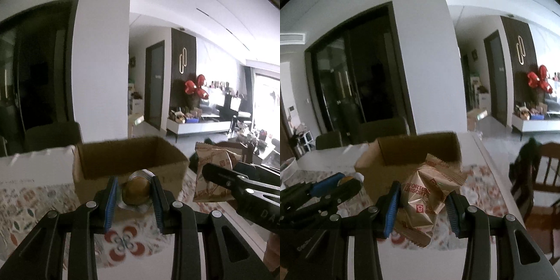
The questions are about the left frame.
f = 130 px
I need to know which of the point at (x=100, y=133) and the open cardboard box near (x=130, y=155) is farther from the camera. Answer: point at (x=100, y=133)
Do you think the white box near (x=21, y=170) or the point at (x=139, y=38) is closer to the camera? Answer: white box near (x=21, y=170)
Taking the point at (x=106, y=196) as the reference, how far behind it is the point at (x=130, y=113) in depth? Give it in metres. Answer: 3.54
Camera-to-point at (x=181, y=38) range? Give it in metres. Answer: 2.01
Can you see whether the point at (x=169, y=223) or the point at (x=198, y=124) is farther from the camera? Answer: point at (x=198, y=124)
